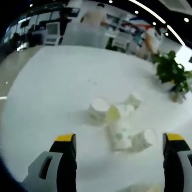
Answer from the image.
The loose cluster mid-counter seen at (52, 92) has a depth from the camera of 12.8in.
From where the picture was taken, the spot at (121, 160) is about 7.6in away.
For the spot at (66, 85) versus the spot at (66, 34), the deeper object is the spot at (66, 34).
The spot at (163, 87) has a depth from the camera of 20.8in.
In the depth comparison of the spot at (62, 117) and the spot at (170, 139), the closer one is the spot at (170, 139).
